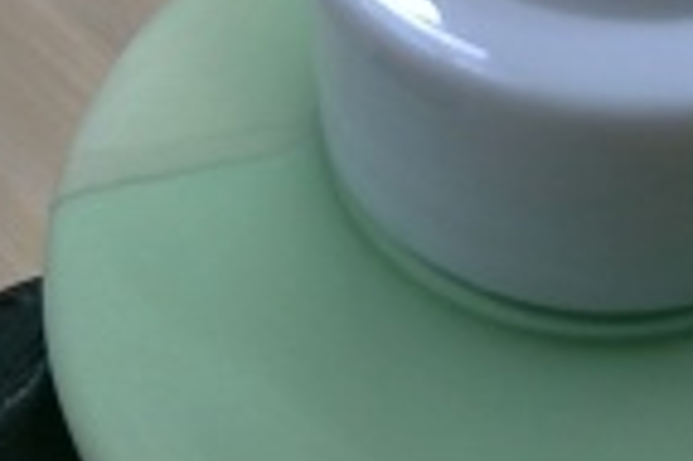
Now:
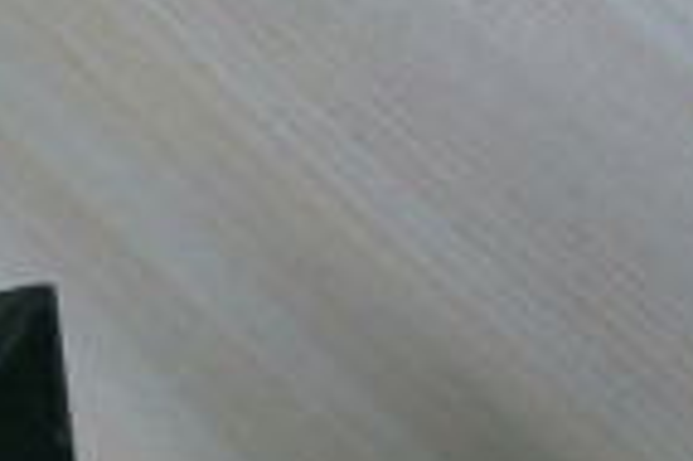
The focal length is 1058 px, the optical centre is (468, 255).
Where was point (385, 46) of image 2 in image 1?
out of view
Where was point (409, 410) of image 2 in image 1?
out of view
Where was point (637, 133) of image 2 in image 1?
out of view
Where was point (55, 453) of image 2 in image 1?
on the gripper
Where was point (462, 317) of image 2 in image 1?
out of view
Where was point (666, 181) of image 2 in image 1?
out of view
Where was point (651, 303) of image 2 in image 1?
out of view
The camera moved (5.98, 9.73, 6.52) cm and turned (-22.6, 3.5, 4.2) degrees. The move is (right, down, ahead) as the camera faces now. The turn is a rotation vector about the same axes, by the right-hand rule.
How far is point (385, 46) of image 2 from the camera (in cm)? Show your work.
Match in image 1: out of view, so can't triangulate
Estimated depth ≈ 17.0 cm
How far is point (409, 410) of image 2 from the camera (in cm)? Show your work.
Match in image 1: out of view, so can't triangulate
Estimated depth ≈ 15.9 cm
